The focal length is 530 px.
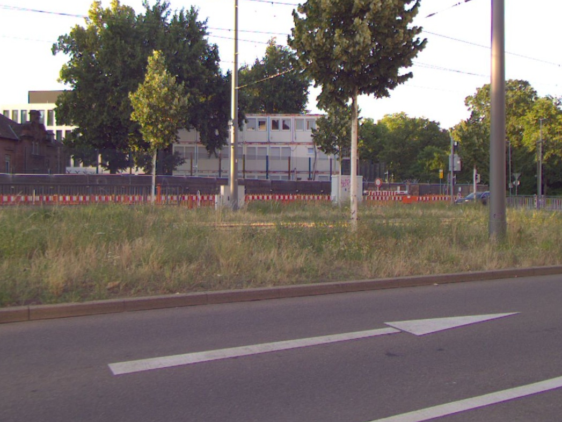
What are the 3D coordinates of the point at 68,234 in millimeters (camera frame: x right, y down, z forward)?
(-3506, 368, 8459)

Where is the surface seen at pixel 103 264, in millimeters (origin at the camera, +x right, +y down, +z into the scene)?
(-2215, 646, 6459)

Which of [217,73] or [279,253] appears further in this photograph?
[217,73]

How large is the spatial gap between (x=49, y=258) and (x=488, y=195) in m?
9.70

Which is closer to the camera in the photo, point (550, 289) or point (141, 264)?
point (141, 264)

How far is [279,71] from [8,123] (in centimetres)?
3251

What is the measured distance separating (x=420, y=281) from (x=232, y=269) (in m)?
2.73

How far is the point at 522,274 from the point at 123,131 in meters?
52.9

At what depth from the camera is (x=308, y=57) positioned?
378 inches

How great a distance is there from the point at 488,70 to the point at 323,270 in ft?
23.9

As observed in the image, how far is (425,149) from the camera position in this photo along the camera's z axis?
74292 millimetres

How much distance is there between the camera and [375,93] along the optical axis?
35.3ft

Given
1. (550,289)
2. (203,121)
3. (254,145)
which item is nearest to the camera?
(550,289)

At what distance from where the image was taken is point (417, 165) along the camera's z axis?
73.3 meters

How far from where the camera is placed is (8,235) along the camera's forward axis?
8775 millimetres

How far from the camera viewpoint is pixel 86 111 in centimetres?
5648

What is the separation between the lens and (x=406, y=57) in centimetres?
1008

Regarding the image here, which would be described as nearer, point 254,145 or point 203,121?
point 203,121

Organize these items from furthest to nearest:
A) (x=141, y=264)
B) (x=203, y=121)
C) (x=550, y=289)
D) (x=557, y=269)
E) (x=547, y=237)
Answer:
(x=203, y=121) > (x=547, y=237) > (x=557, y=269) > (x=550, y=289) > (x=141, y=264)

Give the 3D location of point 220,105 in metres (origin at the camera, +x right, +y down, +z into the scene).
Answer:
(-5.29, -8.80, 45.32)

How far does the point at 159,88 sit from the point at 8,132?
4195 cm

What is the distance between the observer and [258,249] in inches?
380

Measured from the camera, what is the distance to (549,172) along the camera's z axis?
75.9m
